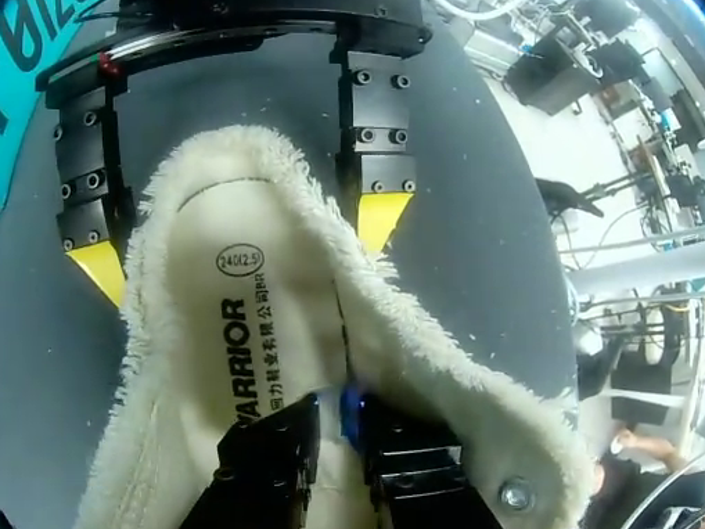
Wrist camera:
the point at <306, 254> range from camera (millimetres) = 108
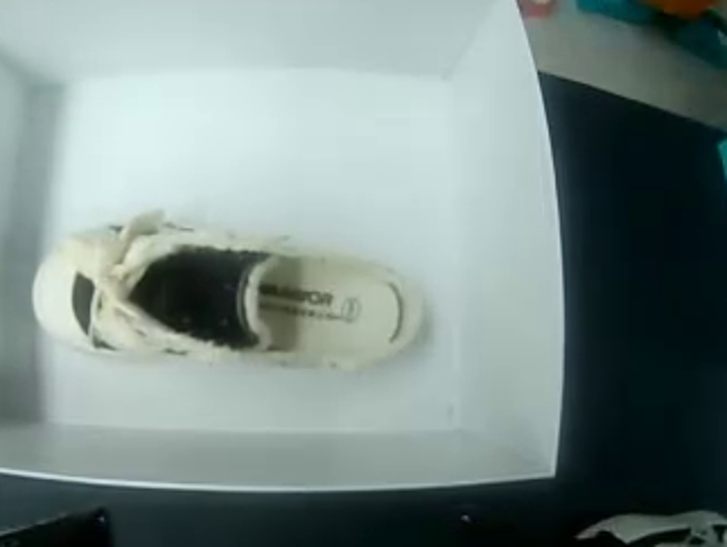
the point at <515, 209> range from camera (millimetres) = 275
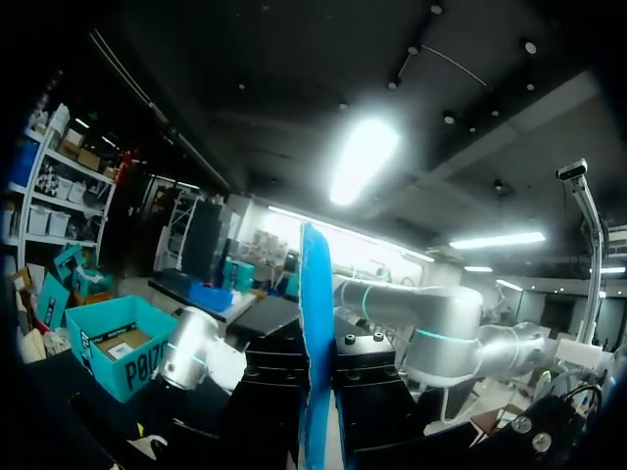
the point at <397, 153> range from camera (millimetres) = 2813
